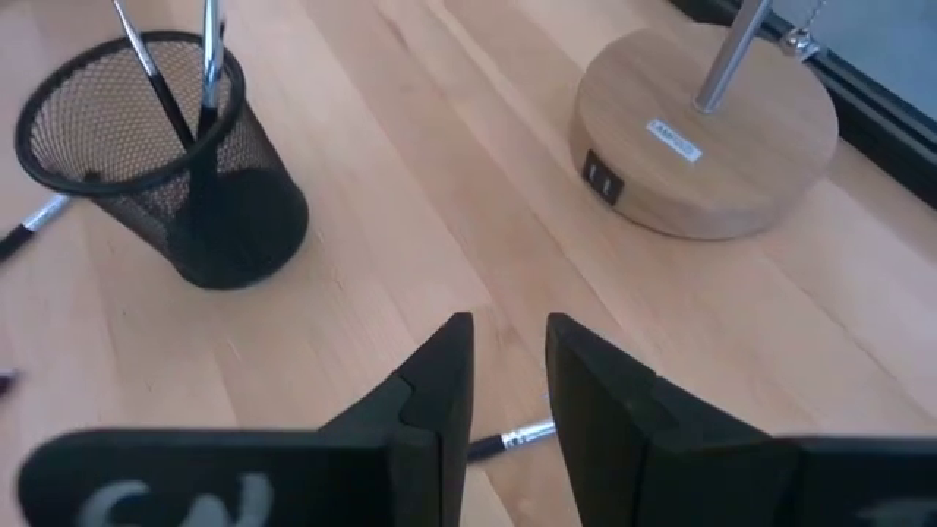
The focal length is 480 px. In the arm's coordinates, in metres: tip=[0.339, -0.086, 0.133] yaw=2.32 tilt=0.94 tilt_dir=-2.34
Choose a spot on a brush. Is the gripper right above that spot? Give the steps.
Brush: at (504, 438)
Where the gripper would land: (511, 460)
Error right in the picture ≈ -0.002 m
Error up in the picture ≈ 0.009 m
Picture right, in the arm's axes = (cos(yaw), sin(yaw)) = (cos(2.32), sin(2.32)) = (-0.681, 0.732)
Picture up, in the arm's axes = (-sin(yaw), cos(yaw)) = (-0.732, -0.681)
Move = error right × picture right + error up × picture up = -0.002 × (-0.681, 0.732) + 0.009 × (-0.732, -0.681) = (-0.005, -0.008) m
Target = tip + move = (0.339, -0.086) + (-0.005, -0.008) = (0.334, -0.094) m
Distance to move = √((-0.005)² + (-0.008)²) = 0.009 m
Lined up (within 0.02 m)? 0.009 < 0.02, so yes
